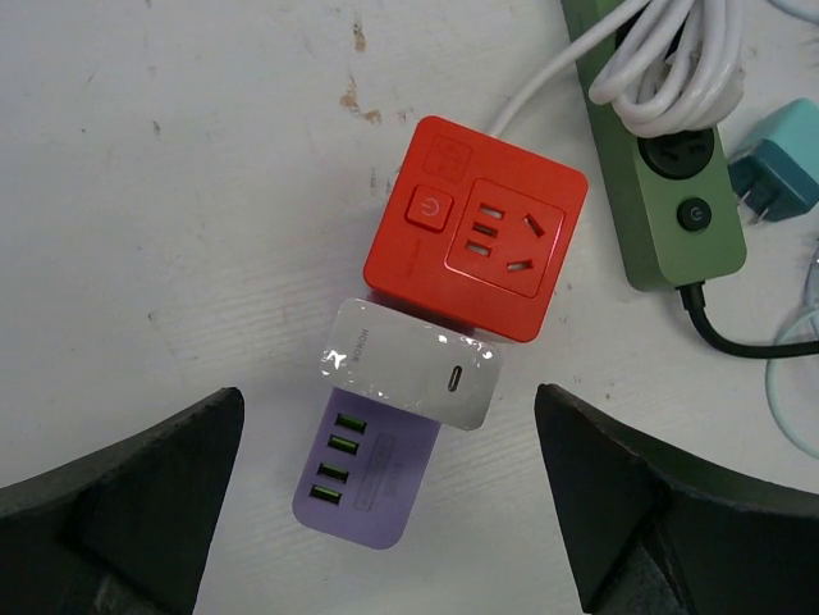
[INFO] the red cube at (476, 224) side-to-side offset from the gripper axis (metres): right by 0.027
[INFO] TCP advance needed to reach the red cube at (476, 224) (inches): 1.7
